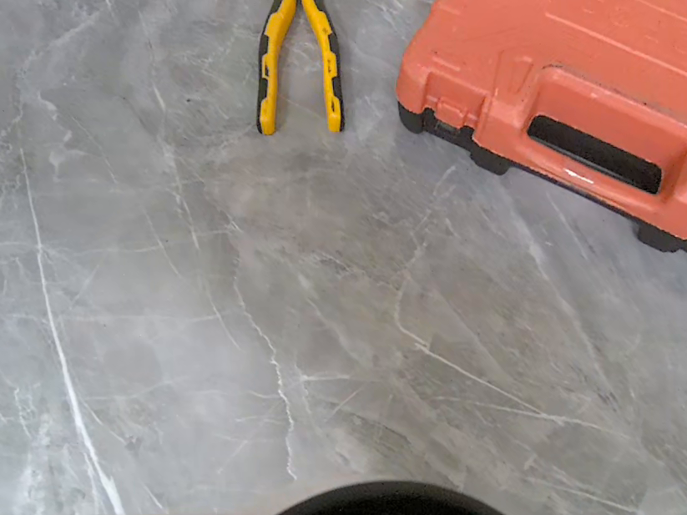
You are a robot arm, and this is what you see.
[INFO] range to the surface at 85,489: 30.7 cm
[INFO] range to the surface at 167,188: 39.1 cm
[INFO] range to the surface at 664,72: 35.4 cm
[INFO] range to the surface at 345,360: 33.6 cm
[INFO] range to the surface at 412,103: 37.3 cm
[INFO] range to the surface at 171,245: 37.2 cm
[INFO] the surface at 171,245 → the surface at 412,103 length: 17.6 cm
